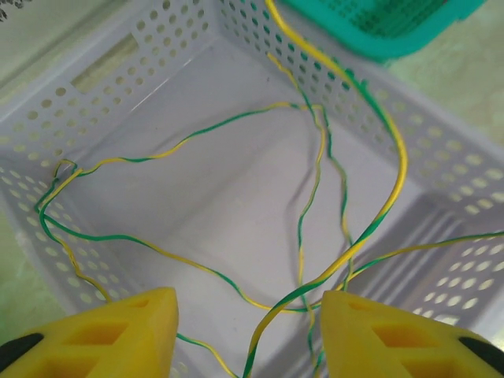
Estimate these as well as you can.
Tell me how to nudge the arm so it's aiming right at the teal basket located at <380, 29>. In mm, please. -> 134 mm to the right, 83 mm up.
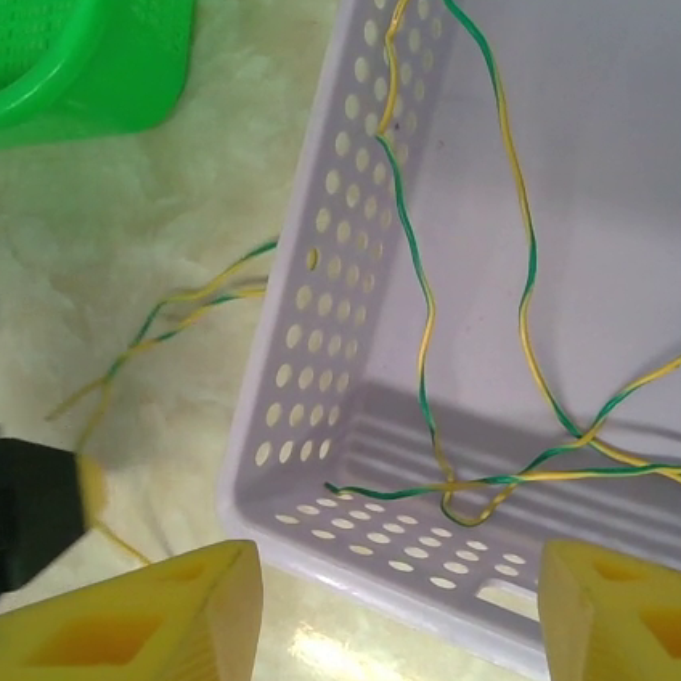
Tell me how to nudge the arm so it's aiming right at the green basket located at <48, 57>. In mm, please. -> 141 mm to the left, 63 mm up.
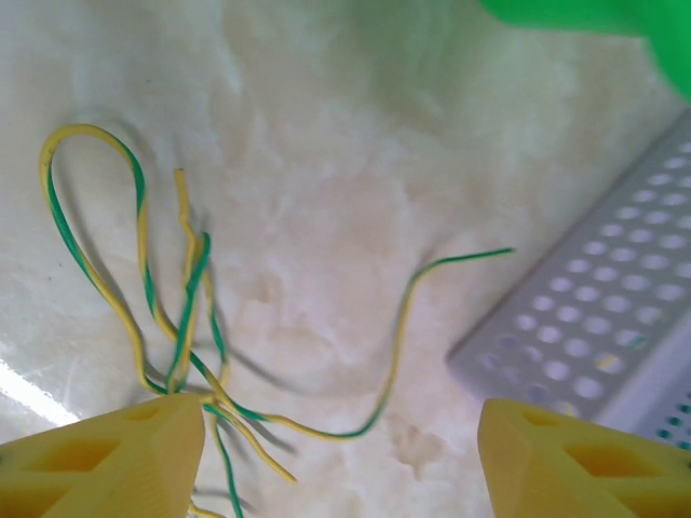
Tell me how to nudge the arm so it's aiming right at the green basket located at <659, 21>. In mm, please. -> 72 mm to the right, 79 mm up.
